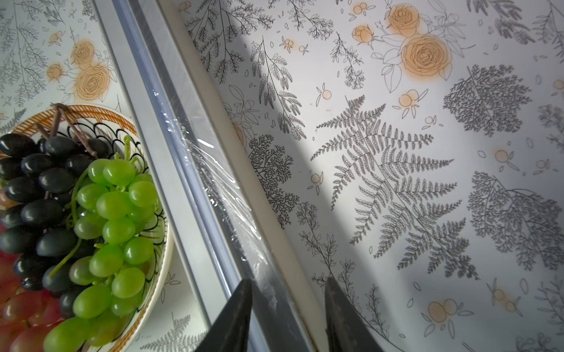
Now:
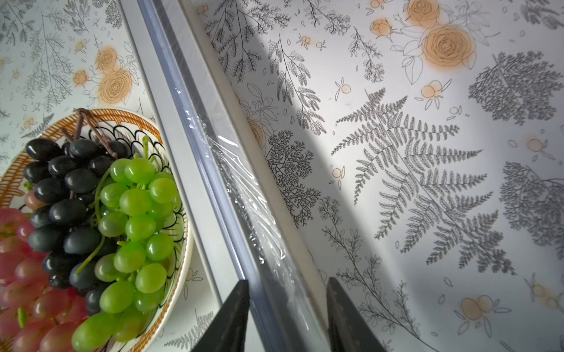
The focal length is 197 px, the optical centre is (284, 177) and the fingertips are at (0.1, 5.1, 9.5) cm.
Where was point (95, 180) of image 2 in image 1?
[72, 180]
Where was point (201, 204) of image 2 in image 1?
[181, 208]
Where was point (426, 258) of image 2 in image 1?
[398, 263]
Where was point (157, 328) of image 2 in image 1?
[133, 333]
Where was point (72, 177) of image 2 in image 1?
[47, 176]
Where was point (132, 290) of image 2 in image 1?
[109, 294]
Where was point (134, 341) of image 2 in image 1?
[109, 345]
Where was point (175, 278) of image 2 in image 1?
[154, 282]
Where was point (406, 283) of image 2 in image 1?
[378, 287]
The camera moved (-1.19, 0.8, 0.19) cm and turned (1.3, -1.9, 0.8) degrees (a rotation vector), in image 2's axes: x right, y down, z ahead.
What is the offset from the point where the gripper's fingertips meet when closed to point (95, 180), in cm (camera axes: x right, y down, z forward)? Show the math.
Match in image 1: (72, 180)
Lens distortion: small
Without the rotation = (72, 180) rotated by (-1.3, 1.9, -0.8) degrees = (86, 187)
Disparity in x = 86 - 95 = -9 px, too small to triangulate
Depth ≈ 15.9 cm
Right of the camera = (x - centre x) * depth / focal length = (95 - 284) * 15.9 / 197 = -15.3 cm
Down from the camera = (y - centre y) * depth / focal length = (180 - 177) * 15.9 / 197 = 0.2 cm
From the fingertips = (right, down, depth) - fingertips = (-15.3, 0.2, 15.9) - (0.1, 5.1, 9.5) = (-15.4, -4.9, 6.4) cm
Between the fingers? no
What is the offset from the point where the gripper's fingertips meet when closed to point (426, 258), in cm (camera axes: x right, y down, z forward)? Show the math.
Match in image 1: (398, 263)
Lens distortion: small
Without the rotation = (398, 263) rotated by (-1.3, 1.9, -0.8) degrees = (409, 268)
Disparity in x = 409 - 426 = -17 px
Pixels from centre = 409 - 284 = 125 px
Depth = (focal length * move right - pixels from centre * move ahead) / disparity = (197 * (-1.19) - 125 * 0.19) / (-17) = (-234.43 - 23.75) / (-17) = -258.18 / (-17) = 15.2 cm
Right of the camera ≈ 11.0 cm
Down from the camera ≈ 5.9 cm
From the fingertips = (right, down, depth) - fingertips = (11.0, 5.9, 15.2) - (0.1, 5.1, 9.5) = (10.9, 0.8, 5.7) cm
Between the fingers? no
